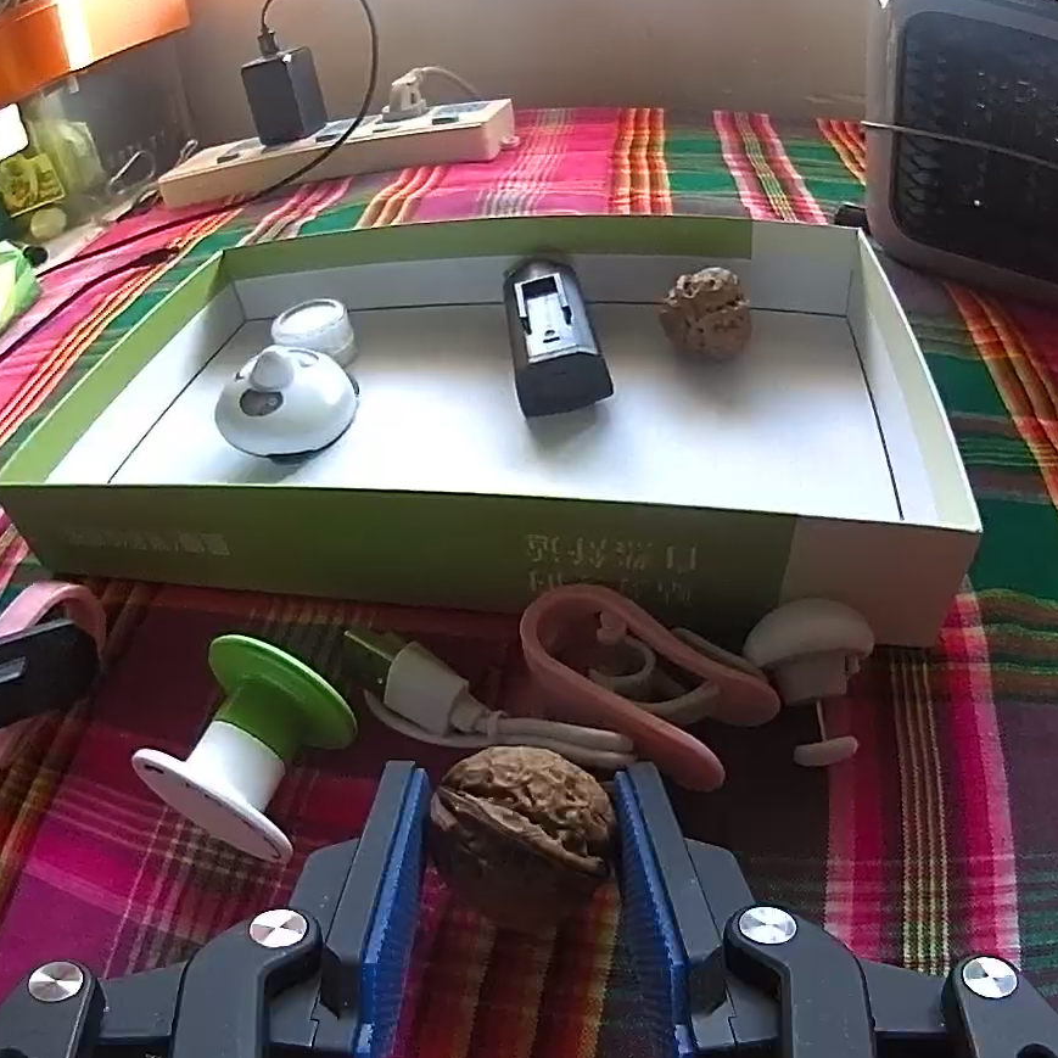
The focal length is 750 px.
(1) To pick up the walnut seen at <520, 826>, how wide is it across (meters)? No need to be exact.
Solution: I'd estimate 0.03 meters.
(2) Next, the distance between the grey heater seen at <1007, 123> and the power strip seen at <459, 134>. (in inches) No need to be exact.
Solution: approx 12 inches
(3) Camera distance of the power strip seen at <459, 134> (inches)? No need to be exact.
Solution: I'd say 15 inches.
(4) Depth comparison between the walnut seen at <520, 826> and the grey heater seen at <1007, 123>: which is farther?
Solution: Probably the grey heater.
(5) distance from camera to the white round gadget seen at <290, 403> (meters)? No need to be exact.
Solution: Maybe 0.20 meters.
